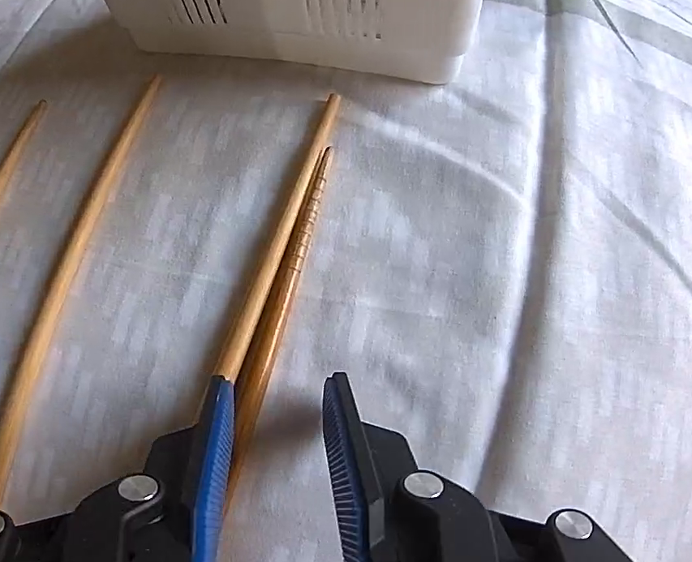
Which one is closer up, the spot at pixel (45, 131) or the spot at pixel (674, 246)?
spot at pixel (674, 246)

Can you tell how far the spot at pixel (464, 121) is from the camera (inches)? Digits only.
6

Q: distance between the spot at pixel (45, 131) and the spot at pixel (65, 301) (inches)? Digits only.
3

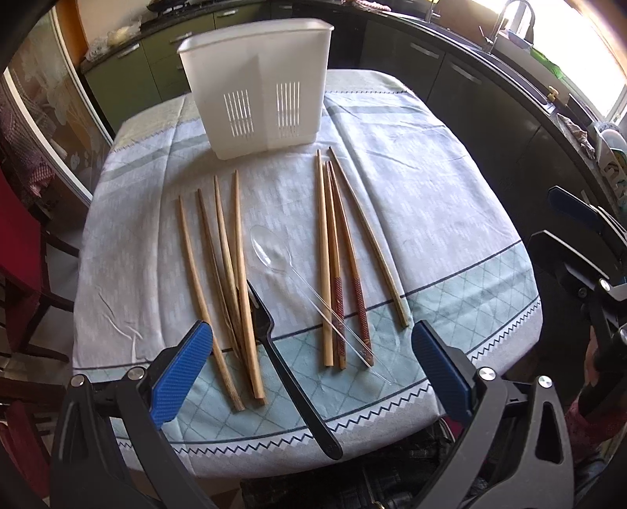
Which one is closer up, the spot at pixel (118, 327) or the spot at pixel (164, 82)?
spot at pixel (118, 327)

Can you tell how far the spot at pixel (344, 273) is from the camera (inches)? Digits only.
9

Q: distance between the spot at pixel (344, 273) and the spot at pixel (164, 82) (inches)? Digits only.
68

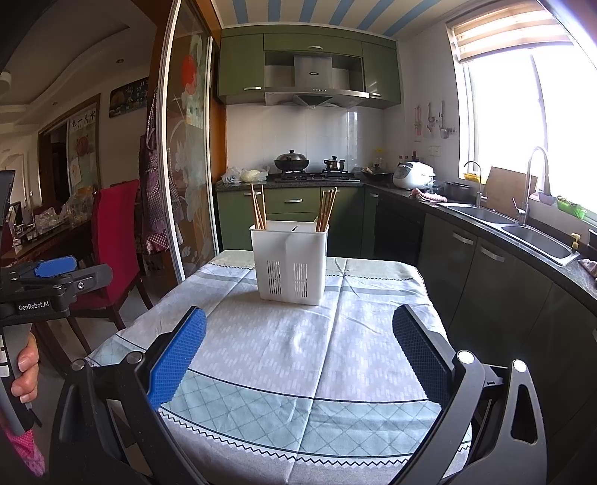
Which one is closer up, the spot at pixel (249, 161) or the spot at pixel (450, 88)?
spot at pixel (450, 88)

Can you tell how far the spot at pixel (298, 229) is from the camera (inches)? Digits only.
18

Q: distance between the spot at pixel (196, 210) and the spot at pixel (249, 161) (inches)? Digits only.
43

